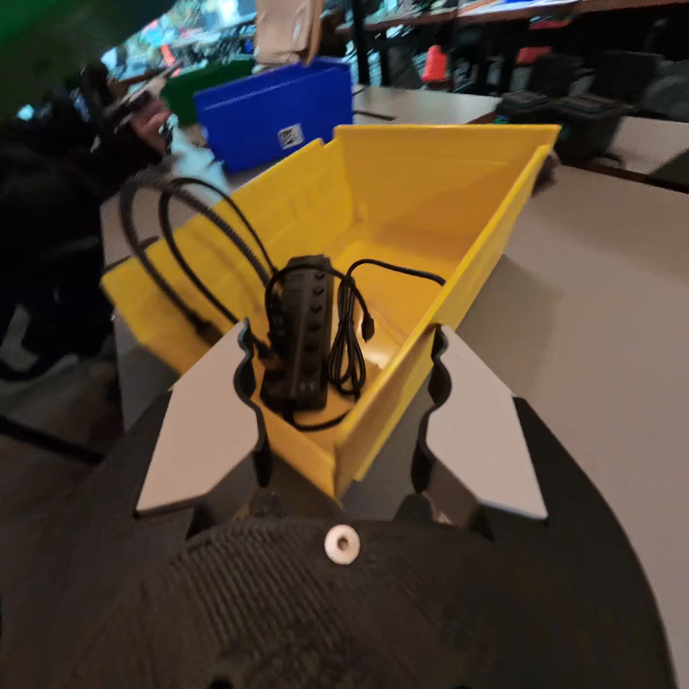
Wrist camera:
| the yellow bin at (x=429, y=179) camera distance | 28.4 cm |
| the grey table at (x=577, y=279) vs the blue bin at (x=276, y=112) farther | the blue bin |
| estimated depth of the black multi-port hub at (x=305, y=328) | 22.6 cm |
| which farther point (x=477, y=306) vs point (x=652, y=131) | point (x=652, y=131) |
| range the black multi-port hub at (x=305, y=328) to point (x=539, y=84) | 49.8 cm |
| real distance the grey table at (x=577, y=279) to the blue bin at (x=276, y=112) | 54.1 cm |
